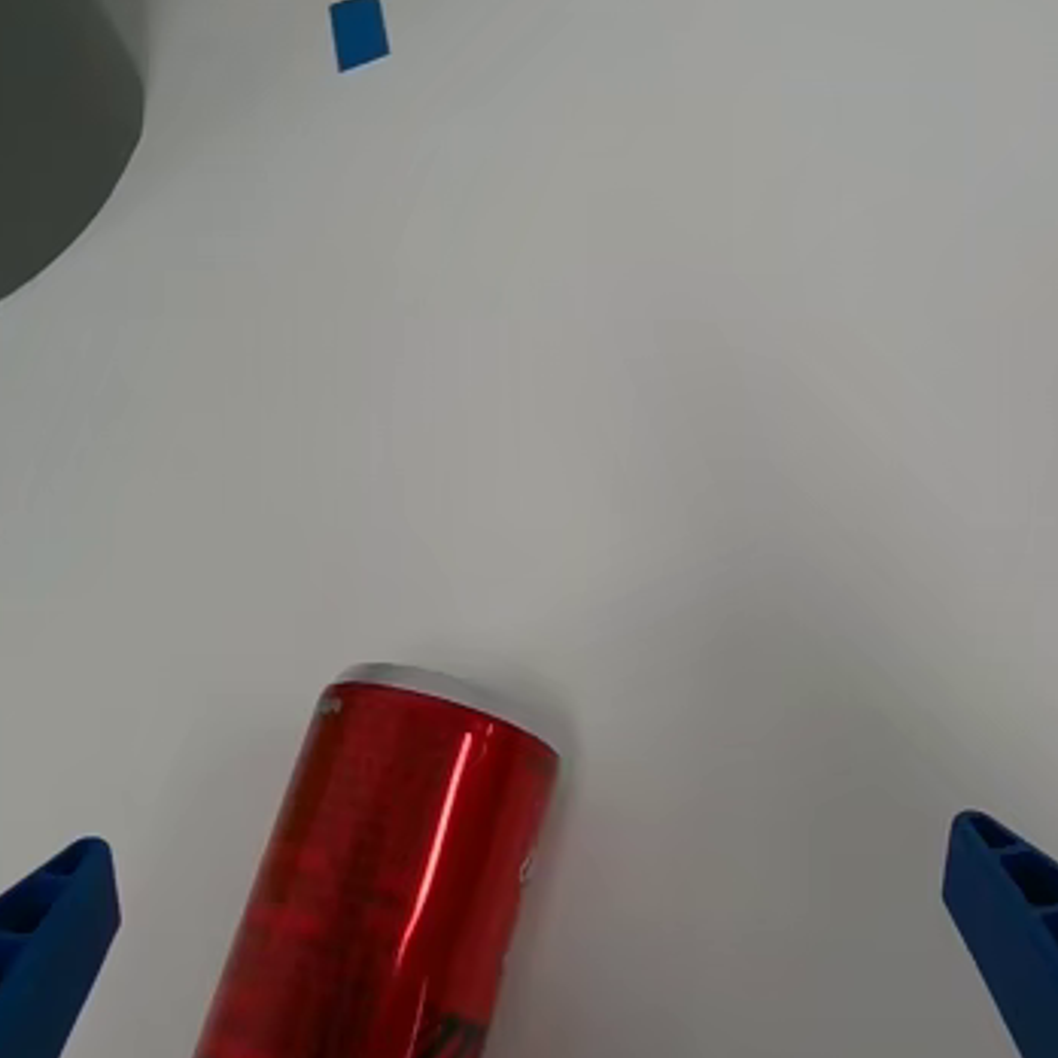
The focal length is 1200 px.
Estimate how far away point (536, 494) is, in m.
0.306
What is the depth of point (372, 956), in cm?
21.2
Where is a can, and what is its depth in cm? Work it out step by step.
Position in the image: (363, 980)
Edge pixels: (236, 938), (495, 1016)
Size in the image = √((495 - 236)² + (1016 - 938)²) = 270 px
Physical size ≈ 5.0 cm
Depth = focal length · physical size / size in the image = 1200 · 5.0 / 270 = 22.2 cm
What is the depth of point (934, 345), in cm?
29.6
